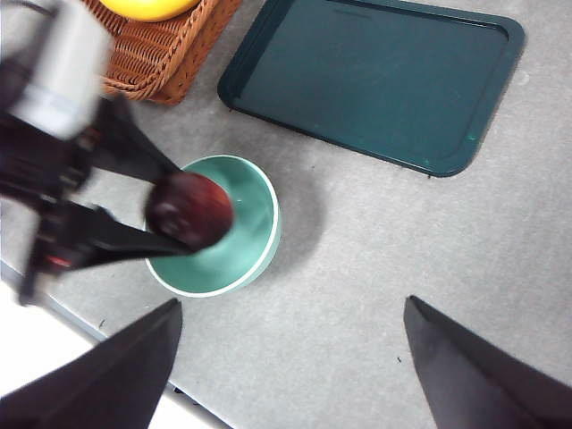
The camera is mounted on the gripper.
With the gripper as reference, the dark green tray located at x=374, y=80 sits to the right.
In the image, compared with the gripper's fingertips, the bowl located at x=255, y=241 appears higher.
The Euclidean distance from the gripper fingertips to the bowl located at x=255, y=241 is 24.2 centimetres.
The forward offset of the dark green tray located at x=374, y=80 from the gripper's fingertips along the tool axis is 30.1 centimetres.
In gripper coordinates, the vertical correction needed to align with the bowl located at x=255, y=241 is 8.3 centimetres down.
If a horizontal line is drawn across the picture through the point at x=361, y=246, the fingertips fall below it.
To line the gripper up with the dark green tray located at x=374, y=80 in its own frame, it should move 7.8 centimetres to the right and 5.1 centimetres up.
